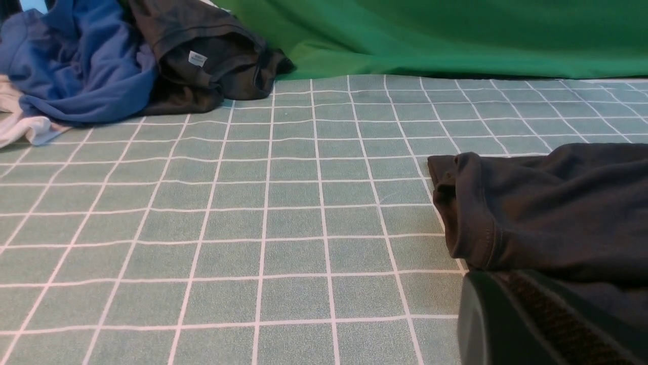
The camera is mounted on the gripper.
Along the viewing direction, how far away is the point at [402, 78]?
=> roughly 62.1 centimetres
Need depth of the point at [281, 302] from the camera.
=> roughly 30.6 centimetres
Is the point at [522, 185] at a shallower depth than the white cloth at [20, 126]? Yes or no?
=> yes
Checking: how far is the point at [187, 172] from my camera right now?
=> roughly 43.2 centimetres
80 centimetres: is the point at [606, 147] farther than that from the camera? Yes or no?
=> no
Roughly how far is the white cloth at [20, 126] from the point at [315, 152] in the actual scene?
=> roughly 29.7 centimetres
